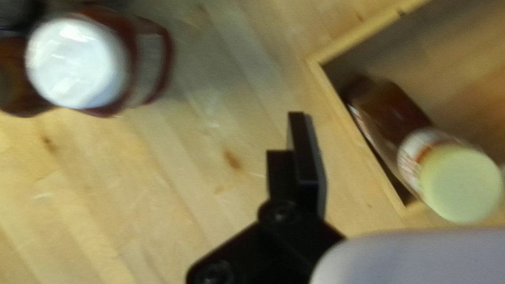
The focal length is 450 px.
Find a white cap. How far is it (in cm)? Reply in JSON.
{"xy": [79, 66], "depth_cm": 26.4}
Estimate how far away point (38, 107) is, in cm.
31.3
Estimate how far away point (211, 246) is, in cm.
44.2
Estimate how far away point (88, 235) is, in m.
0.444
